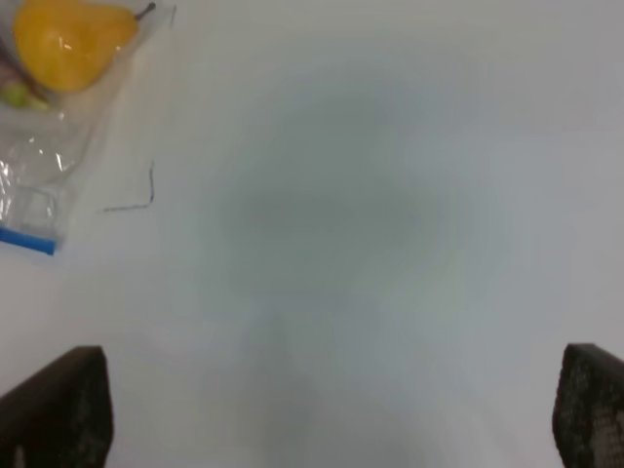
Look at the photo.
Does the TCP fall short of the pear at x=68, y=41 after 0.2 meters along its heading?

yes

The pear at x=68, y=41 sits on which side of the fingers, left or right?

left

